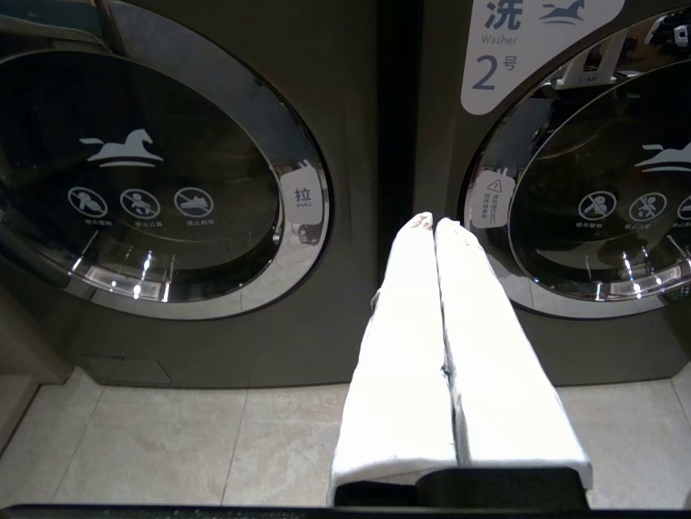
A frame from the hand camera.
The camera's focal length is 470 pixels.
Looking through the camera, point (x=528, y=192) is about 0.640 m away.
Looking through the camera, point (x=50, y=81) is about 0.571 m away.
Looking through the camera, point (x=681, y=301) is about 0.798 m away.
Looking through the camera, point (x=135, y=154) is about 0.641 m away.
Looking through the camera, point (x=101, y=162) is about 0.652 m away.
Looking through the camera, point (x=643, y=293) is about 0.772 m away.
